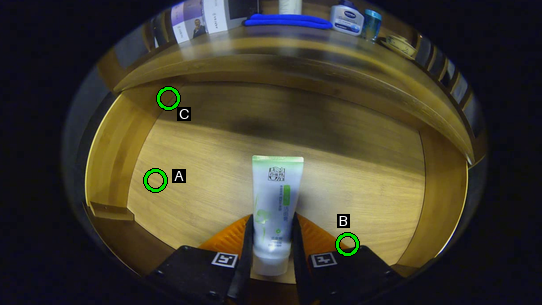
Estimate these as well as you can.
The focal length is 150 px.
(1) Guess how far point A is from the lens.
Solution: 16.5cm.
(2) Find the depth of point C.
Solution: 21.0cm.
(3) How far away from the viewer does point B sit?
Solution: 12.7cm.
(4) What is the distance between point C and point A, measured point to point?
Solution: 17.4cm.
